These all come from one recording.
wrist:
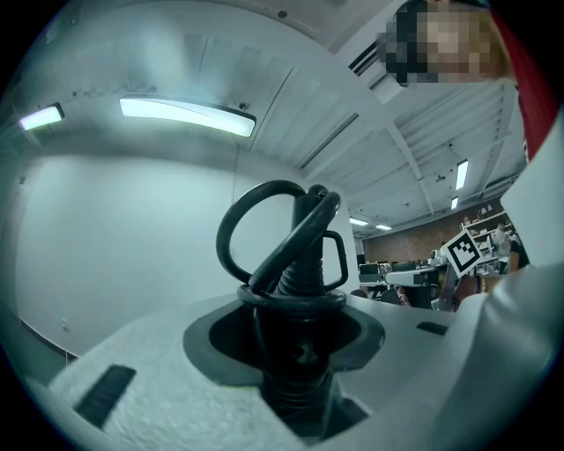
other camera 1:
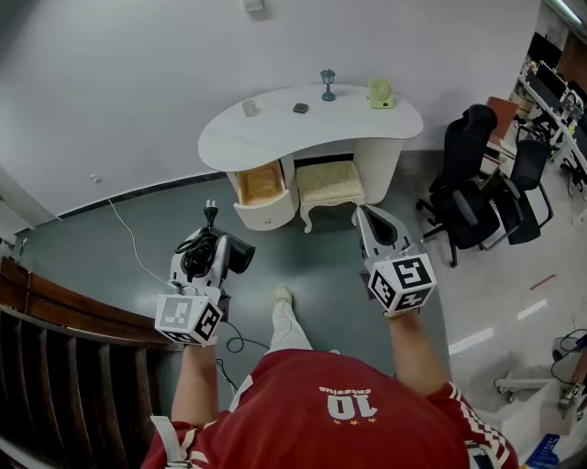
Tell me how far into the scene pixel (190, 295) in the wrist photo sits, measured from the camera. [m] 0.9 m from the camera.
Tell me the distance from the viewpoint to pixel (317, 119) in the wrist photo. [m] Close to 1.3 m.
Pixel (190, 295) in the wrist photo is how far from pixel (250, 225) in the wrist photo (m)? Just about 0.9 m.
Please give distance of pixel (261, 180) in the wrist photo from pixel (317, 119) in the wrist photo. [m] I get 1.0 m.
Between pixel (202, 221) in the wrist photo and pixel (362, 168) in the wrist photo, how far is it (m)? Best guess: 2.6 m.
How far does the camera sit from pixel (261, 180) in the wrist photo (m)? Looks like 1.6 m.
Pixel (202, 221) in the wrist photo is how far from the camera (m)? Pixel (202, 221) in the wrist photo sits about 1.1 m away.
